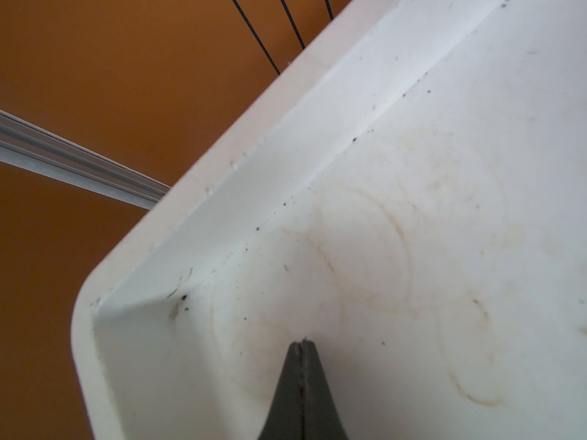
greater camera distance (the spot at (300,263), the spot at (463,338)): The spot at (300,263)
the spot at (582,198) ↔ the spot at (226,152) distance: 4.8 in
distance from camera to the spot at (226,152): 3.6 in
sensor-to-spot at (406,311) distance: 3.5 in
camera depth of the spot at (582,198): 3.0 in
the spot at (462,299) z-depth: 3.3 in
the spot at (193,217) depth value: 3.7 in
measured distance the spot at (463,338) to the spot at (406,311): 0.8 in
